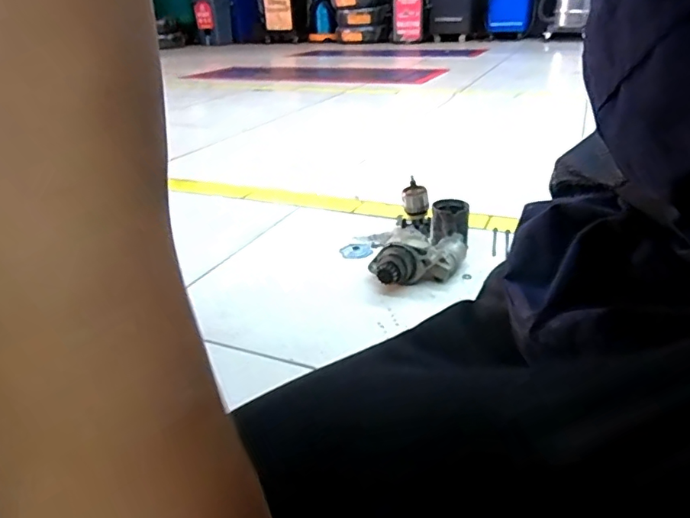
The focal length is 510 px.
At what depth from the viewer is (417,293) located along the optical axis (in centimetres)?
86.6

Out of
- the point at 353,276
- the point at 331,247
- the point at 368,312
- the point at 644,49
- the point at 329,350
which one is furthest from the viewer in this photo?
the point at 331,247

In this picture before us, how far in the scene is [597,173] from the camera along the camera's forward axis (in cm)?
36.7

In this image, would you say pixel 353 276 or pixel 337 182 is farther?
pixel 337 182

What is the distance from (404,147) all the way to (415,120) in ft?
0.51

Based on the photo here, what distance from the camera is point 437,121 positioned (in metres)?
2.71

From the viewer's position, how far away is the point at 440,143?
109.95 inches

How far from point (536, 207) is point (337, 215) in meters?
0.82

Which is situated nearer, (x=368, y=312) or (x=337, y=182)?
(x=368, y=312)

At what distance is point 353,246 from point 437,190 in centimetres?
184.1

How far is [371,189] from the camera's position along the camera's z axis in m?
2.72

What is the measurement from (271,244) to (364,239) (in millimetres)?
199

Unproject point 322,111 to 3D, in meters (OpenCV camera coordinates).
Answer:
(-0.124, -0.805, 2.756)

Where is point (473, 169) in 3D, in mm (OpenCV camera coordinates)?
(732, -505, 2863)

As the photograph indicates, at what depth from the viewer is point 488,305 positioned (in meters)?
0.41

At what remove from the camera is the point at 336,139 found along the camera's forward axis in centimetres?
274.1

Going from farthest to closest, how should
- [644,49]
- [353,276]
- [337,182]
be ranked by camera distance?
[337,182]
[353,276]
[644,49]

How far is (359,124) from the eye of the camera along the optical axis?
2.77 metres

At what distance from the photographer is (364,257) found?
0.99 m

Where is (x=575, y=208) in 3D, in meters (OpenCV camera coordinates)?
(0.165, -0.036, 0.359)

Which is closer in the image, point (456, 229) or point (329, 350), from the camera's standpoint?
point (329, 350)

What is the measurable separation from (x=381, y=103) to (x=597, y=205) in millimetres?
2584

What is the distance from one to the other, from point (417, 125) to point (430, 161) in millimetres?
207
